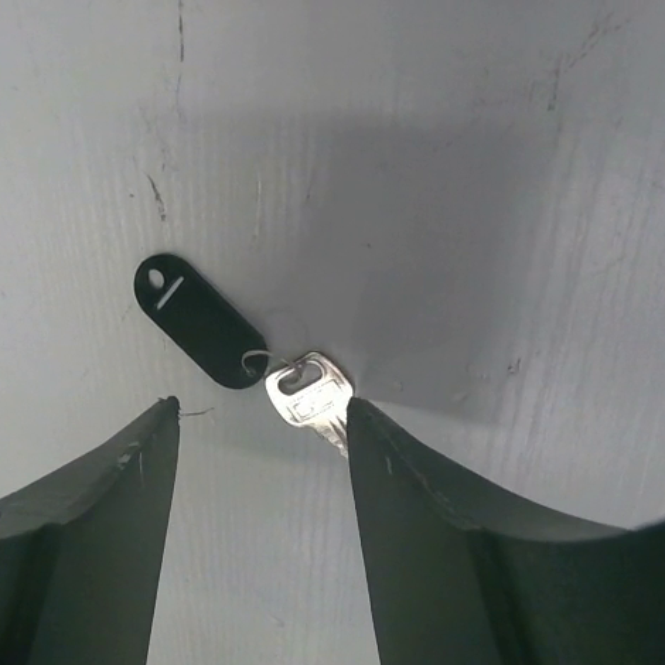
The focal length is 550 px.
1. Give the true size of the black tag along its longest axis. Measure in inches. Leave out the unit.
2.0
2. Can you tell how far the silver key is from the camera, in inches? Leave out the unit.
6.5
3. How far from the camera would you say the black tag is, in inches? Leave out the unit.
6.5
4. How far are the silver key at (316, 406) and the black tag at (174, 296) from each other, in inches? Leave out the unit.
2.1
